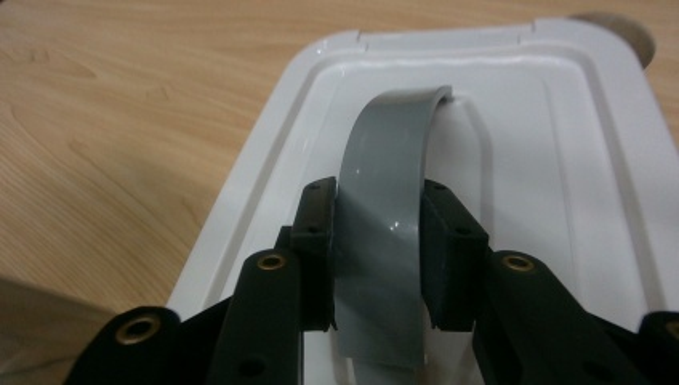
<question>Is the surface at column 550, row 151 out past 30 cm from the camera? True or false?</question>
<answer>false</answer>
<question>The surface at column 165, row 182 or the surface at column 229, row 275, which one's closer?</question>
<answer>the surface at column 229, row 275</answer>
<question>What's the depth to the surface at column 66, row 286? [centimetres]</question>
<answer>18 cm</answer>
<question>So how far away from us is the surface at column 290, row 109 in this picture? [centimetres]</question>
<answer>20 cm</answer>
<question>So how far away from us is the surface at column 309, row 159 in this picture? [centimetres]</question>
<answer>18 cm</answer>
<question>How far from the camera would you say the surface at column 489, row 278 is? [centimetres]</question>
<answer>7 cm</answer>
